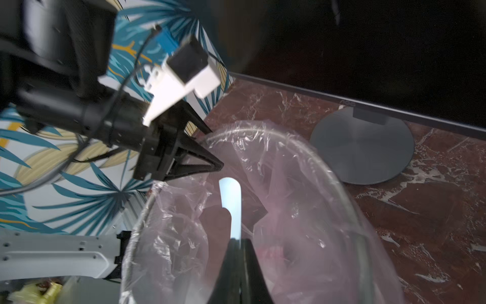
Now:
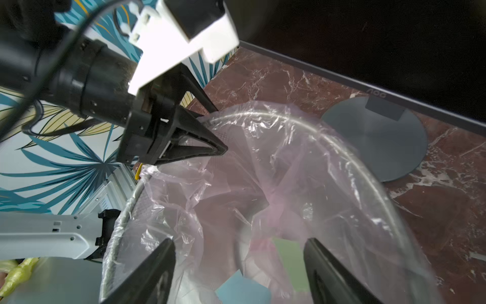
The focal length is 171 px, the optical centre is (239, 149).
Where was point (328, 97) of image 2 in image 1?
[318, 111]
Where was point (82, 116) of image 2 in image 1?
[110, 145]
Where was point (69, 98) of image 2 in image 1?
[102, 133]
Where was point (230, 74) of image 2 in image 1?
[230, 100]
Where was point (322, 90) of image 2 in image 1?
[313, 105]
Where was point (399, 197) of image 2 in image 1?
[394, 197]
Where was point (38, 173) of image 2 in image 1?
[65, 204]
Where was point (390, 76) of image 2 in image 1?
[353, 88]
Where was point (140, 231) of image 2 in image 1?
[153, 237]
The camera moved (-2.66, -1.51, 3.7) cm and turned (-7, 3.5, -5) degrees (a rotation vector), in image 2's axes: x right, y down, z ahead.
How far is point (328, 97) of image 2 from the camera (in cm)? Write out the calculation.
Match in image 1: (318, 111)
Lens distortion: small
Corrected for the turn = (318, 111) rotated by (7, -3.5, 5) degrees = (312, 96)
Shift in x = 312 - 328 = -16 px
Pixels from centre = 312 - 239 = 73 px
Depth = (focal length * move right - pixels from centre * move ahead) / shift = (171 * (-2.66) - 73 * 3.7) / (-16) = (-454.86 - 270.1) / (-16) = -724.96 / (-16) = 45.3 cm
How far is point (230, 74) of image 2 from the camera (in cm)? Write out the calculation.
Match in image 1: (230, 100)
Lens distortion: small
Corrected for the turn = (230, 100) rotated by (7, -3.5, 5) degrees = (224, 75)
Shift in x = 224 - 230 = -6 px, too small to triangulate
Depth by eye ~ 63.9 cm
